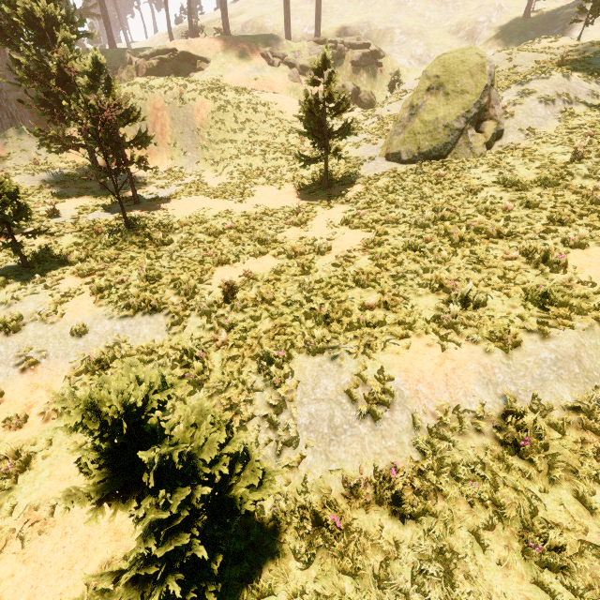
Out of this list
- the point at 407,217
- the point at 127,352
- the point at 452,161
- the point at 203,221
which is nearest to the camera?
the point at 127,352

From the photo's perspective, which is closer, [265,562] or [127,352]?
[265,562]

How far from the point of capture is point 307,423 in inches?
210

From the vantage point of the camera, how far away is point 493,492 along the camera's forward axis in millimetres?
3982

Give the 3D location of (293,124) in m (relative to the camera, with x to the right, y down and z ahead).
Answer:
(-0.49, -14.01, 23.91)

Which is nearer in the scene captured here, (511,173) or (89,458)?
(89,458)

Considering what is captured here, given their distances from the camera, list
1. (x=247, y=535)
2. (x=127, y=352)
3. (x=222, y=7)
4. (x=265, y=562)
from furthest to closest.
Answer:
(x=222, y=7) → (x=127, y=352) → (x=247, y=535) → (x=265, y=562)

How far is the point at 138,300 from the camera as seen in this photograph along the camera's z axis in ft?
28.3

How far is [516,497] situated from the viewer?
3951mm

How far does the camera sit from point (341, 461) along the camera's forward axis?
15.8 ft

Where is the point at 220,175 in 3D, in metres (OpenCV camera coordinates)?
(-5.66, -8.87, 21.42)

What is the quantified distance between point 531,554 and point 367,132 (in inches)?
905

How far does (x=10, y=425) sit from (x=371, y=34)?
59.8 m

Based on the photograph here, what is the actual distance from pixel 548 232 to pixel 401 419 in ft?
23.5

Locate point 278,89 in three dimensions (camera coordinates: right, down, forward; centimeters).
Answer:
(-228, -2274, 3241)

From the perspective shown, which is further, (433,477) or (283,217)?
(283,217)

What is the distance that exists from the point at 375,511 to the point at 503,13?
59745 mm

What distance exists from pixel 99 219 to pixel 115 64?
3370 centimetres

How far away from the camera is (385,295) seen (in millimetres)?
7340

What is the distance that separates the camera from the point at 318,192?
1712 centimetres

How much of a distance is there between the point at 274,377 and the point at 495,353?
13.4 feet

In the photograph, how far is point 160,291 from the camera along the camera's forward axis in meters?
9.19

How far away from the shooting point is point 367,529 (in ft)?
13.5
